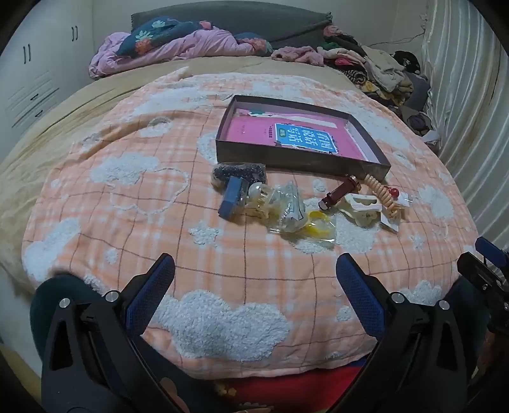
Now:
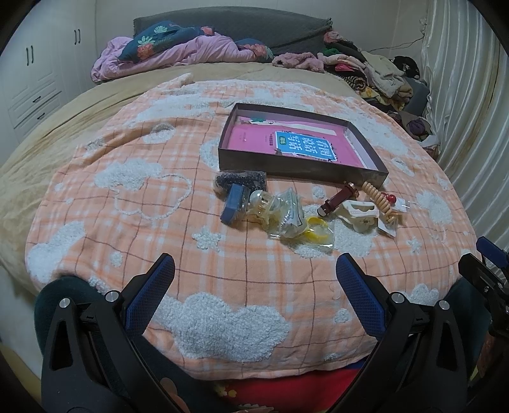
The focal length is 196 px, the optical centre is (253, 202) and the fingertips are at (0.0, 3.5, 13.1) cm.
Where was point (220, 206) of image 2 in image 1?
[217, 199]
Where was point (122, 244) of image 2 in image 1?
[117, 240]
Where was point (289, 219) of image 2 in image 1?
[289, 213]
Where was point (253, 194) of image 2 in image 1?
[252, 187]
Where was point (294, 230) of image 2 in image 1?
[295, 224]
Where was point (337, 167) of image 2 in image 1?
[338, 159]
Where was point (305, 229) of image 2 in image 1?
[306, 223]
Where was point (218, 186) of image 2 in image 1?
[216, 179]
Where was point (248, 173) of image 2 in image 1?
[246, 165]
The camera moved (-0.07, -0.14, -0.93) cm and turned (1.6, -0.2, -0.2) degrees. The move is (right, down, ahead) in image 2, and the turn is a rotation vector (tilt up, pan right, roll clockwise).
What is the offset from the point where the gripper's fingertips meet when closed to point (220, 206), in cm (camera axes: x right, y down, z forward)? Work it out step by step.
Match in image 1: (217, 199)
Lens distortion: small
Corrected for the turn = (217, 199) rotated by (-1.6, 0.2, 0.2) degrees = (218, 204)
Parallax in x = 218 - 220 = -2 px, too small to triangulate
Depth ≈ 26.2 cm
Right of the camera ≈ -4.6 cm
Down from the camera ≈ 0.5 cm
Offset = (right, down, depth) - fingertips = (-4.6, 0.5, 26.2) - (0.0, 3.5, 13.1) = (-4.6, -3.0, 13.1) cm
Between the fingers? no
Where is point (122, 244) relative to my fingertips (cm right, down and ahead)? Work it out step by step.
Match in image 1: (117, 240)
Lens distortion: too large to triangulate
Depth ≈ 20.8 cm
Right of the camera ≈ -17.1 cm
Down from the camera ≈ 5.5 cm
Offset = (right, down, depth) - fingertips = (-17.1, 5.5, 20.8) - (0.0, 3.5, 13.1) = (-17.1, 2.0, 7.7) cm
Between the fingers? no
